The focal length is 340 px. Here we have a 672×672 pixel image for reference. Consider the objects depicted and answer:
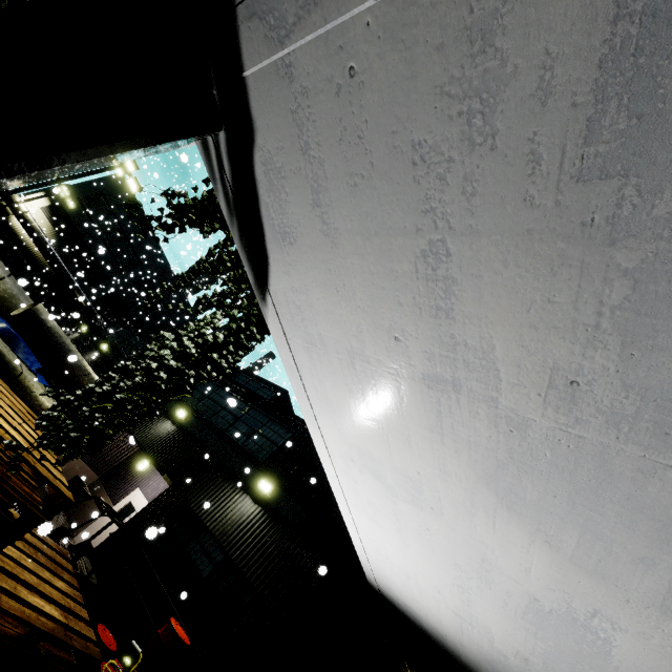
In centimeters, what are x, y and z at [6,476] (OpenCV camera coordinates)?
(-285, 121, 290)

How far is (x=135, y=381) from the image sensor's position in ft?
9.65

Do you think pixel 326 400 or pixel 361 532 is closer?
pixel 326 400

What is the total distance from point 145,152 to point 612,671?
545 centimetres

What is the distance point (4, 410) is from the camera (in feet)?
11.2

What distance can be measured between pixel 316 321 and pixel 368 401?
864mm

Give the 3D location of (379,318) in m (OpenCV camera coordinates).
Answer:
(0.31, -0.12, 2.36)

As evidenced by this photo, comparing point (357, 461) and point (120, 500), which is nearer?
point (357, 461)

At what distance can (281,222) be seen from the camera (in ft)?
8.27

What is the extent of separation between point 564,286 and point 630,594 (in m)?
2.19

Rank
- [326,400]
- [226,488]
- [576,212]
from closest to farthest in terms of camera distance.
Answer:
[576,212], [326,400], [226,488]

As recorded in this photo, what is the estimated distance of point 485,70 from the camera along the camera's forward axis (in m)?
1.25

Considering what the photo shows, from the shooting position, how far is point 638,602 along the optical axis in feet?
7.00

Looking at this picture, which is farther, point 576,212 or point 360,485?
point 360,485

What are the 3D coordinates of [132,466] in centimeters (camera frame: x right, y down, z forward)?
(-906, 583, 1498)

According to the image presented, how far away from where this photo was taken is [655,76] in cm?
99

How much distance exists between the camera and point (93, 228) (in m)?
29.6

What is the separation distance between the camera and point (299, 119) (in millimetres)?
1920

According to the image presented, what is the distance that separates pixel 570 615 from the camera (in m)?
2.71

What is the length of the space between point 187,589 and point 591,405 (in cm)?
1010

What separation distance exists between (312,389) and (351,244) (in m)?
1.97

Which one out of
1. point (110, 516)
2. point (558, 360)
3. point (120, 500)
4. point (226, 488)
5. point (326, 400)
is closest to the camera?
point (558, 360)

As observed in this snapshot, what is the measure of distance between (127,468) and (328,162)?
17.4 metres
